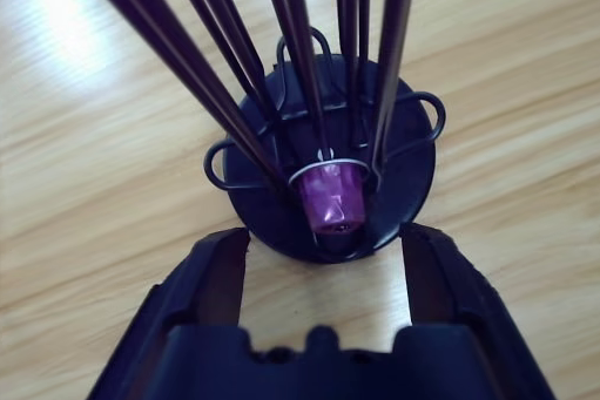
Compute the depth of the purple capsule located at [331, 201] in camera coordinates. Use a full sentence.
Along the camera's viewing axis, the purple capsule located at [331, 201] is 14.1cm out.

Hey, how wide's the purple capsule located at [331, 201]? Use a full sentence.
The purple capsule located at [331, 201] measures 2.7cm across.

